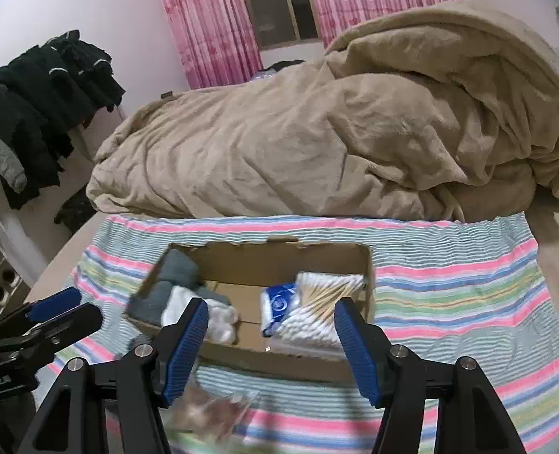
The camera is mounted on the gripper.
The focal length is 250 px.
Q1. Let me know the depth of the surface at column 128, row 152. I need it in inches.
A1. 22.2 inches

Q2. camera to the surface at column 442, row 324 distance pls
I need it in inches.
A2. 8.9 inches

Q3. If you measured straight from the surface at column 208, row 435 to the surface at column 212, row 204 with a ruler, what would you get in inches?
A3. 15.1 inches

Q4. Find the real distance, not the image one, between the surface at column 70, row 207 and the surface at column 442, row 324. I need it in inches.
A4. 74.2 inches

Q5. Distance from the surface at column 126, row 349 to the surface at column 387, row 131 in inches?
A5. 18.0 inches

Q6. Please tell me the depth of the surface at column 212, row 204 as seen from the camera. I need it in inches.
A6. 18.0 inches

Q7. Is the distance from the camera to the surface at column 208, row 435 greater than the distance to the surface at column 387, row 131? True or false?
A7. false

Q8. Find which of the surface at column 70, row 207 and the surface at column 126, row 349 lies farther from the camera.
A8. the surface at column 70, row 207

